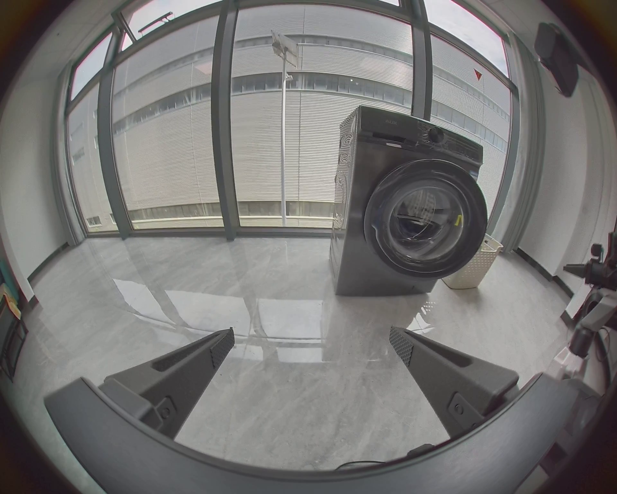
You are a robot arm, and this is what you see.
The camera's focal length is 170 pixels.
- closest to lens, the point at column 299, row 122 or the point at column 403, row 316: the point at column 403, row 316
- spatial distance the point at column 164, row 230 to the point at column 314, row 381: 1889 mm
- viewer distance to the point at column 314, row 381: 488 mm
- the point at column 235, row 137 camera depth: 1077 mm
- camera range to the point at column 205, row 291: 836 mm
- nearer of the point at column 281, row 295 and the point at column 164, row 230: the point at column 281, row 295
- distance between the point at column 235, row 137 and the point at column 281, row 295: 1186 mm
